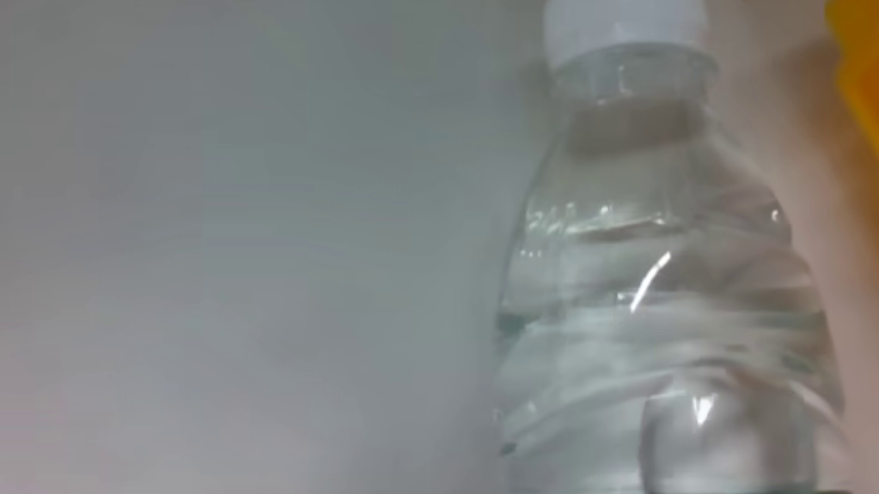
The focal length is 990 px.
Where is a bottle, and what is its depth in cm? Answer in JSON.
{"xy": [670, 403], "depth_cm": 16.3}
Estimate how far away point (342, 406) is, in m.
0.200
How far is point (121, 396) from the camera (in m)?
0.198
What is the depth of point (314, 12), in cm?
22.5
